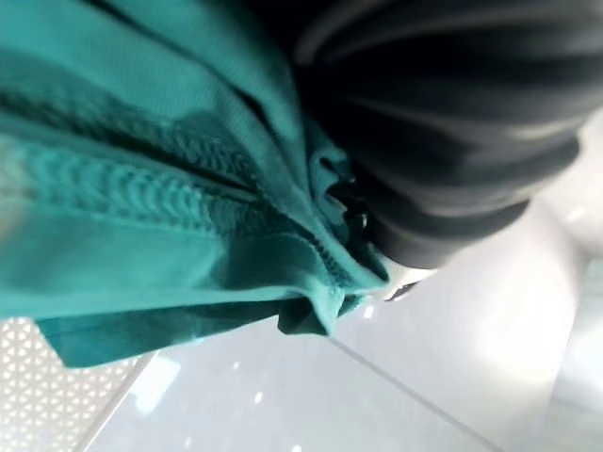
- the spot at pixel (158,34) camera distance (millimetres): 56
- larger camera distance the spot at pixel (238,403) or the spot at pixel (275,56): spot at pixel (238,403)
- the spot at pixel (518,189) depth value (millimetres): 67
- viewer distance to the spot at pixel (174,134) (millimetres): 64
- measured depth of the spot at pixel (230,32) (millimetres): 57
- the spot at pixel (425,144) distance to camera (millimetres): 61
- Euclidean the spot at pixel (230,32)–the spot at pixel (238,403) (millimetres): 696
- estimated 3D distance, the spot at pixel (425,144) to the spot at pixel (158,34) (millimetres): 56
